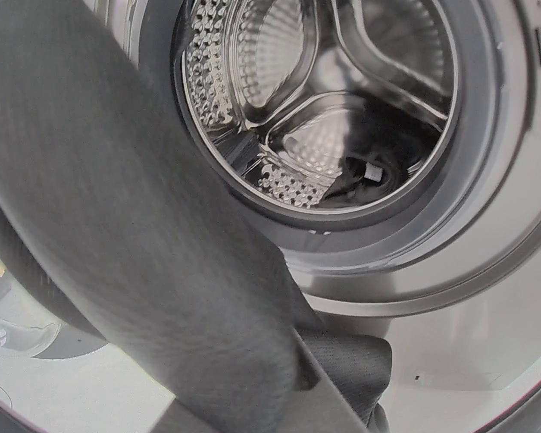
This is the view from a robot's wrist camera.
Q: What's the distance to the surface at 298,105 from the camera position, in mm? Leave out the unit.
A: 418
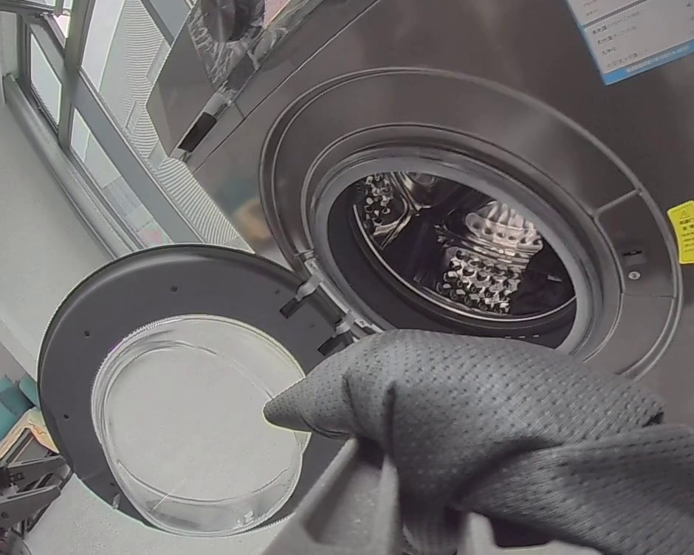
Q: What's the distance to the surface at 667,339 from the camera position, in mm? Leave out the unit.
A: 268
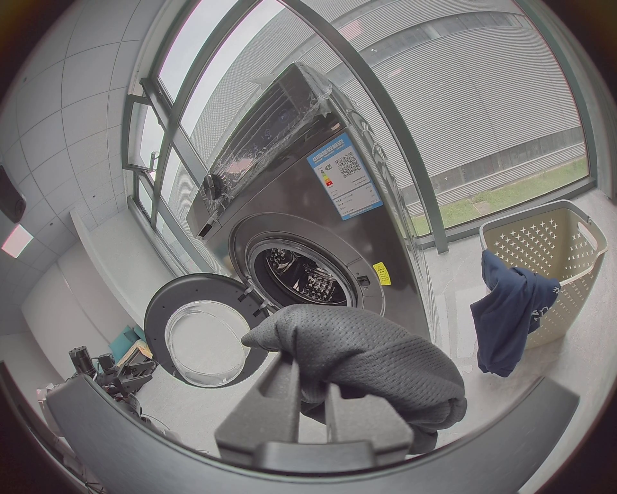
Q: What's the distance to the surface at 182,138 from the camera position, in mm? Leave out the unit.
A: 1212
